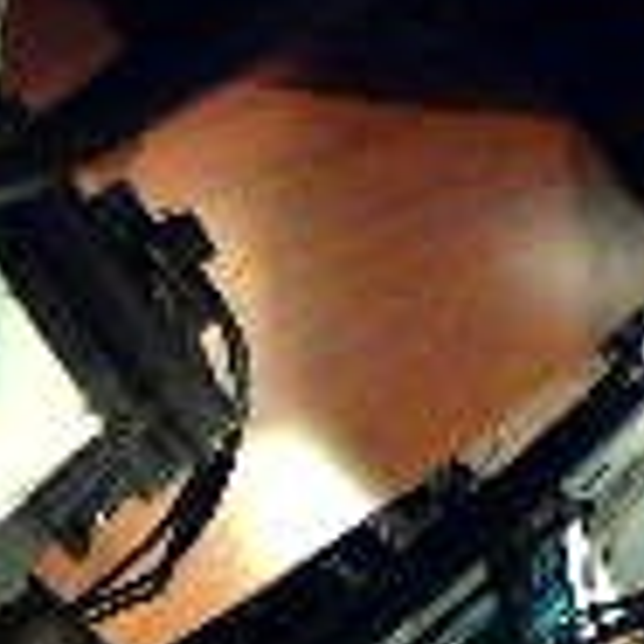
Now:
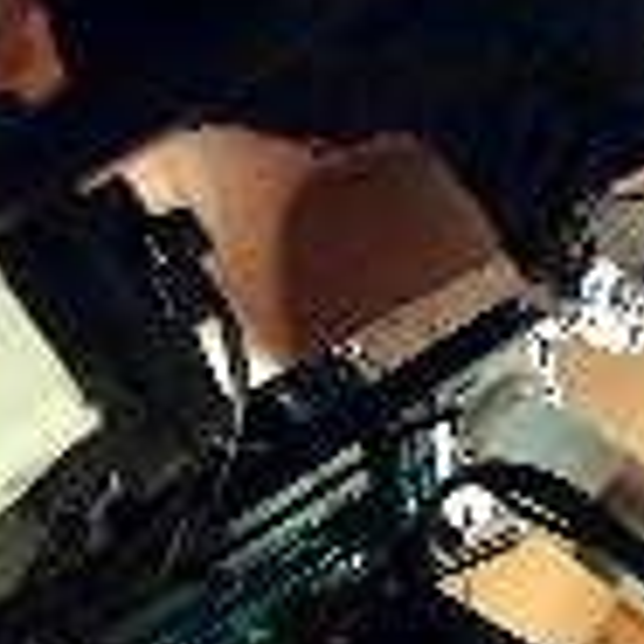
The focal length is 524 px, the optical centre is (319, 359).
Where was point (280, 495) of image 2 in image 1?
[389, 641]
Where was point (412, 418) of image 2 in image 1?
[538, 524]
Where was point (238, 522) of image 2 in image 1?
out of view
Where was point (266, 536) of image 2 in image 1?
out of view
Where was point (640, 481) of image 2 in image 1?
out of view
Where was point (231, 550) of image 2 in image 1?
out of view
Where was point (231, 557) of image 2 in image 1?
out of view
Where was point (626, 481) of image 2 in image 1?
out of view
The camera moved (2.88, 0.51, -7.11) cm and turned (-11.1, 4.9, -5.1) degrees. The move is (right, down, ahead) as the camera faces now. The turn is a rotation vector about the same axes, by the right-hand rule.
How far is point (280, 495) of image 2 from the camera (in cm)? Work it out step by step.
Match in image 1: (389, 641)
Lens distortion: too large to triangulate
Depth ≈ 34.4 cm
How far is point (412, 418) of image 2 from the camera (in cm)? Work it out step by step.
Match in image 1: (538, 524)
Lens distortion: too large to triangulate
Depth ≈ 37.8 cm
